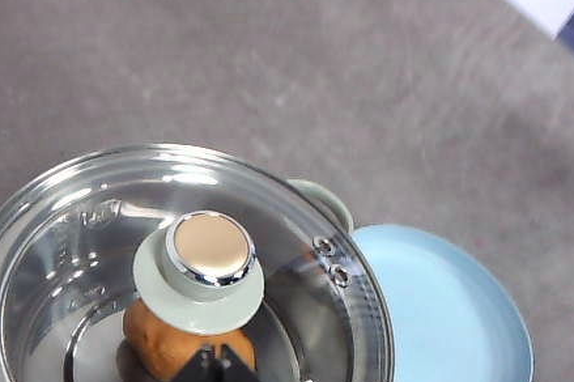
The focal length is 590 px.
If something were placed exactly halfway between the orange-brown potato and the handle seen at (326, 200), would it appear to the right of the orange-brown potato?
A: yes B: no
A
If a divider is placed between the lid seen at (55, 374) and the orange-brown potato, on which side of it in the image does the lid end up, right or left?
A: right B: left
B
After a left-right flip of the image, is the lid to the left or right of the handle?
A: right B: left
A
